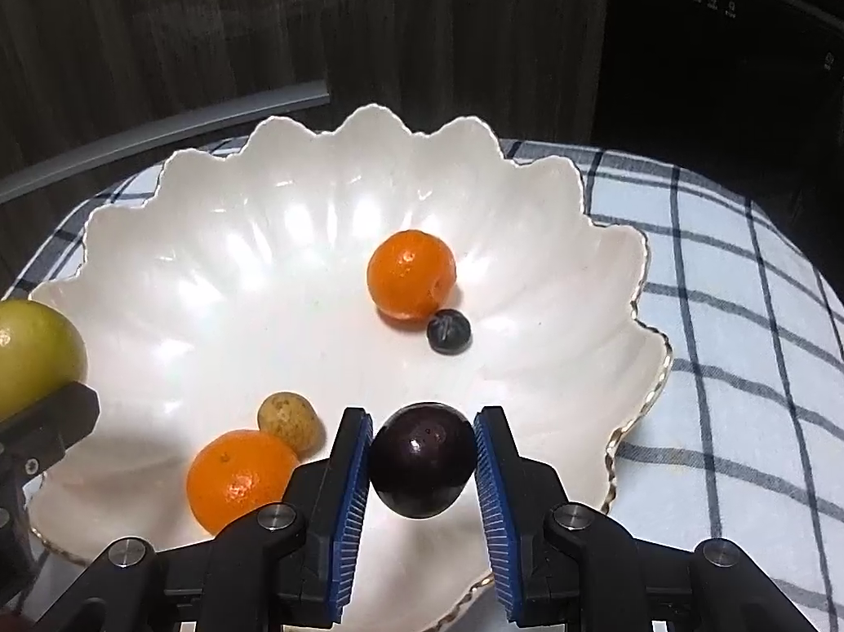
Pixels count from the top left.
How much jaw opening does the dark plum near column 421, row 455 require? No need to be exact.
2 cm
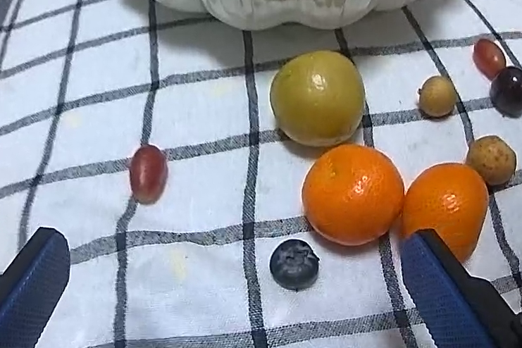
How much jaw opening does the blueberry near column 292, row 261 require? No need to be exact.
2 cm
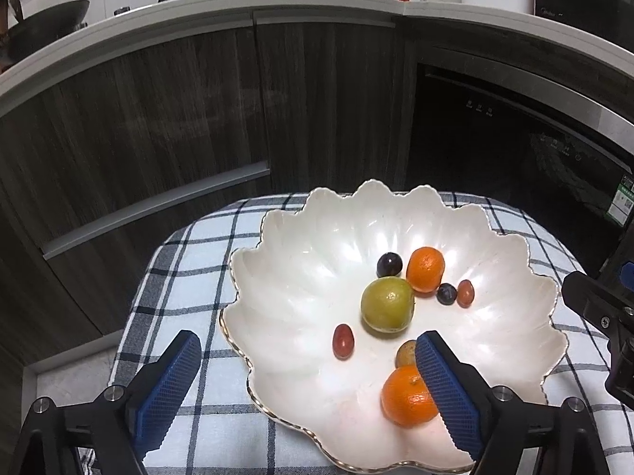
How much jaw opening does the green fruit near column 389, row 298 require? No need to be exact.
4 cm
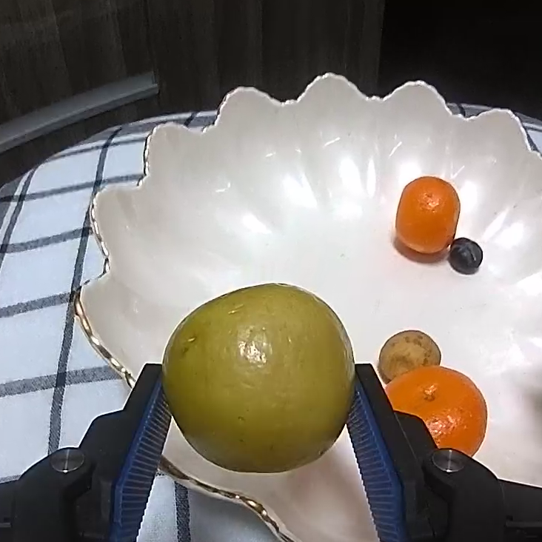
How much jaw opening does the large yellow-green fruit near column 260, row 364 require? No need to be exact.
4 cm
